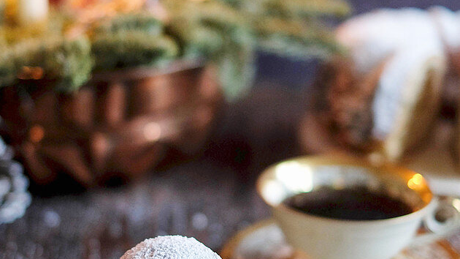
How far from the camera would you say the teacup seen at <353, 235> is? 71.7 cm
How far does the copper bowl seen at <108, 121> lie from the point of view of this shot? 84.5 cm
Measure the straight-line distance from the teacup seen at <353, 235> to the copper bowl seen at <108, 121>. 21.5 cm
